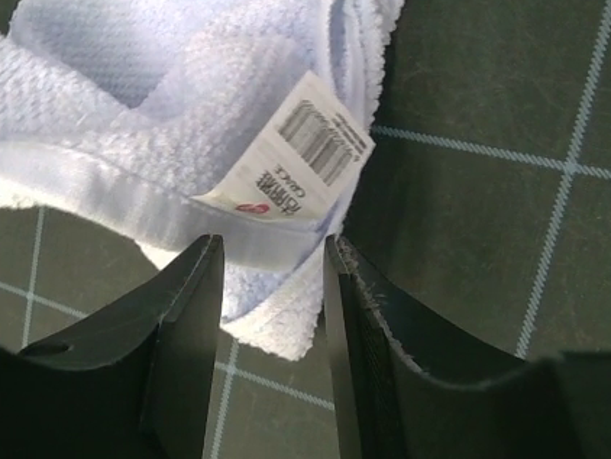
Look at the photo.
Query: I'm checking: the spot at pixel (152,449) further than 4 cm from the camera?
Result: yes
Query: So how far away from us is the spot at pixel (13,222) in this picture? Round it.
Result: 27 cm
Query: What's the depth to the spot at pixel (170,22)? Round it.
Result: 22 cm
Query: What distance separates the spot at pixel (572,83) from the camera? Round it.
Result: 19 cm
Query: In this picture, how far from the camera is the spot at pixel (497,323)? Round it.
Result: 20 cm
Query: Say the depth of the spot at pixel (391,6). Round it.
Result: 19 cm
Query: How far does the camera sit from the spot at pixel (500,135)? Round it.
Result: 19 cm
